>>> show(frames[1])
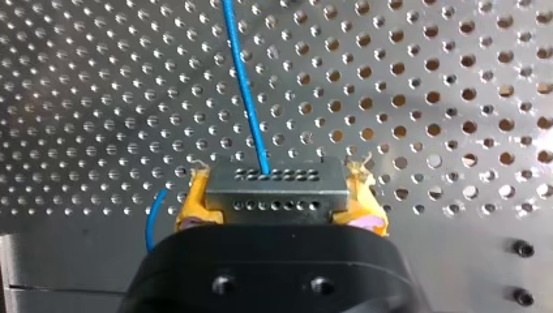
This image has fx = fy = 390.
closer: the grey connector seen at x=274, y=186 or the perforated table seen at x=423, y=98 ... grey connector
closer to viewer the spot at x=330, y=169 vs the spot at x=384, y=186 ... spot at x=330, y=169
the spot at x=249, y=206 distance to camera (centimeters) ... 11.5
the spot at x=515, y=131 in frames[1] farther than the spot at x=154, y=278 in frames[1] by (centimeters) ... 15.5
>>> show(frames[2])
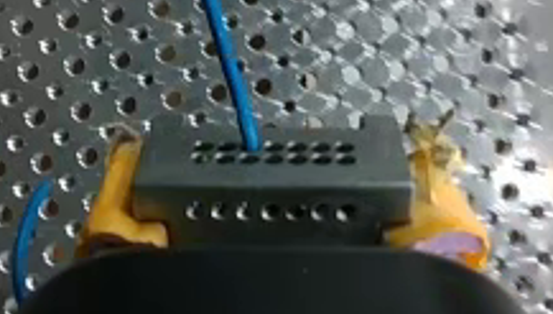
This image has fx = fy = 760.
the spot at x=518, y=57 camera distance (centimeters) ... 33.4
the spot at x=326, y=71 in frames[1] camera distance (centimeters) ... 25.9
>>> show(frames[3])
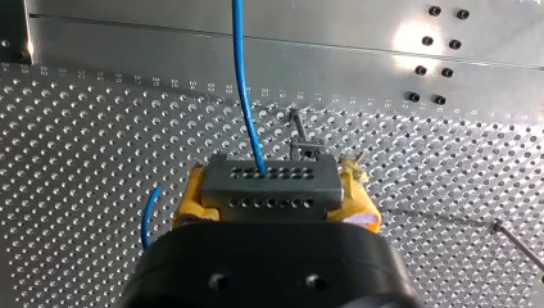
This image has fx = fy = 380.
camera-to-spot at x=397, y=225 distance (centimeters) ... 49.5
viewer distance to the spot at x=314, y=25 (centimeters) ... 40.4
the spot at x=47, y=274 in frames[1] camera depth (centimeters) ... 34.6
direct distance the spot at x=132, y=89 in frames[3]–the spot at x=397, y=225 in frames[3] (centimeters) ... 36.1
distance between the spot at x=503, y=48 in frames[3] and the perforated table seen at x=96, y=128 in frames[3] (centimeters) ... 45.9
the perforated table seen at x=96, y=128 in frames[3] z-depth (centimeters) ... 44.1
